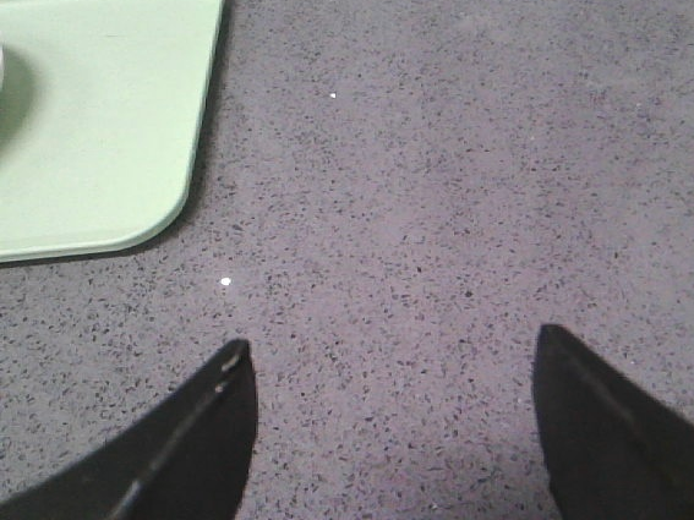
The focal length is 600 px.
[INFO] sideways alignment to the tray at (107, 54): 20 centimeters left
[INFO] Image up/down needed from the gripper axis for the tray at (107, 54): Up
[INFO] TCP to the tray at (107, 54) along tool axis: 33 centimeters
